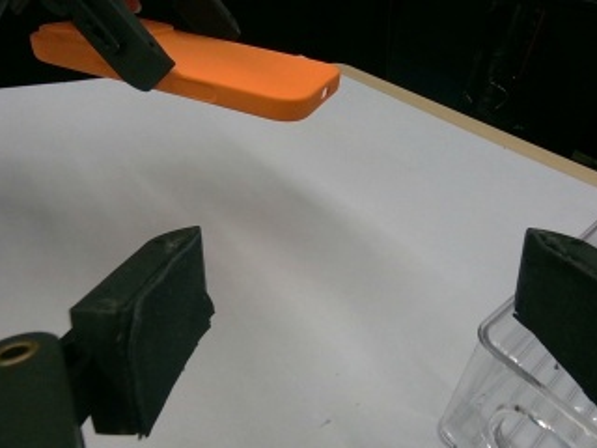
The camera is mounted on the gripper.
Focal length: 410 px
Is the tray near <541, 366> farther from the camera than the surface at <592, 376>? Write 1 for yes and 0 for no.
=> 1
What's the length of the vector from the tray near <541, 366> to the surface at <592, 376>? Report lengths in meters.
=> 0.177
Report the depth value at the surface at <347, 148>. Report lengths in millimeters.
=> 432
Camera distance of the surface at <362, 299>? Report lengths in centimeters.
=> 25.9
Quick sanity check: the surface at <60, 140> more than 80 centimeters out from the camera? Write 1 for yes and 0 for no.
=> 0
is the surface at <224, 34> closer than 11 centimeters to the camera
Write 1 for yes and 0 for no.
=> 0
